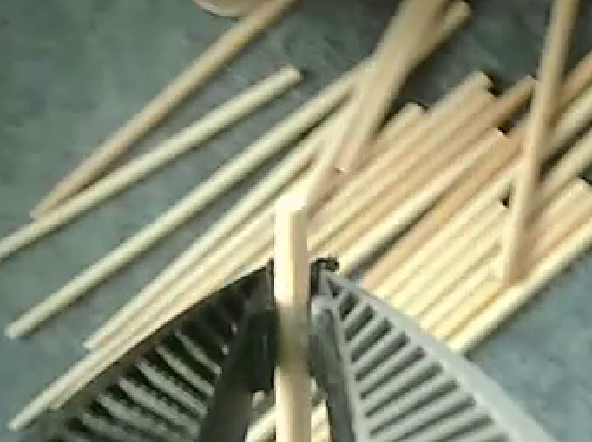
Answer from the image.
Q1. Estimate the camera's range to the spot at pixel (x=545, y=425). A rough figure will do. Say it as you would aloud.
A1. Twenty-six centimetres

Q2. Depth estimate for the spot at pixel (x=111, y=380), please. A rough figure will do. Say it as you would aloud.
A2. Ten centimetres

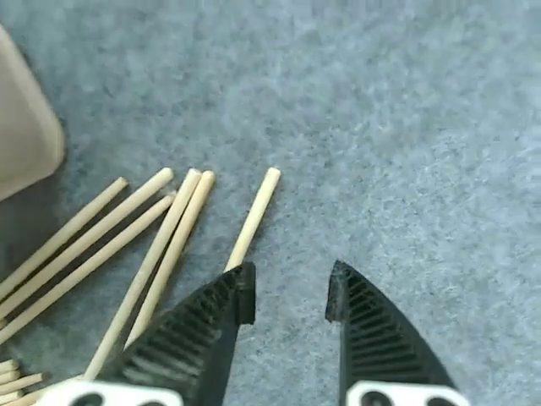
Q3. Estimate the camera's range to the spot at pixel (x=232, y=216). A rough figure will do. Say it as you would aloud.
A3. Sixteen centimetres

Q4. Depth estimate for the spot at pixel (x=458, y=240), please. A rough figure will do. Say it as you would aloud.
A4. Sixteen centimetres

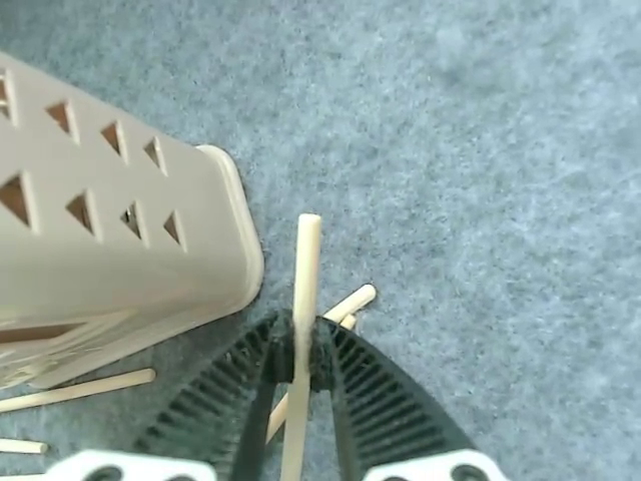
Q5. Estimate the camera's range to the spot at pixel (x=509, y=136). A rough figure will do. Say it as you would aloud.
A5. Fifteen centimetres

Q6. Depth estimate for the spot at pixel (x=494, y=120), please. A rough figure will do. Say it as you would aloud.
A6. Fifteen centimetres

